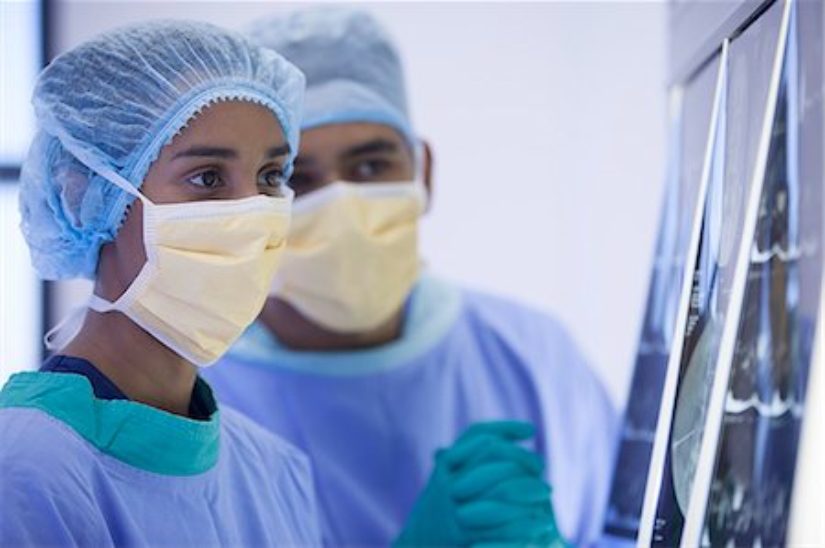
Measured from the camera, is the x-ray of spine located at x=660, y=297 farther than the surgical mask located at x=202, y=270?
(1) Yes
(2) No
Answer:
(1)
Measured from the camera, is the blue surgical cap located at x=131, y=127 farther than the spot at x=290, y=400?
(1) Yes
(2) No
Answer:
(2)
If I'm looking through this camera, how far away is the spot at x=0, y=466?
(1) 4 feet
(2) 7 feet
Answer:
(1)
Depth estimate for the spot at x=215, y=204, please.
(1) 8 feet
(2) 4 feet
(3) 14 feet
(4) 25 feet
Answer:
(2)
how far between the blue surgical cap located at x=131, y=127 and the x-ray of spine located at x=660, y=297
(1) 4 feet
(2) 2 feet
Answer:
(2)
Tell me the distance from the viewpoint to the spot at x=710, y=325.
(1) 3 feet
(2) 6 feet
(3) 4 feet
(4) 2 feet
Answer:
(3)
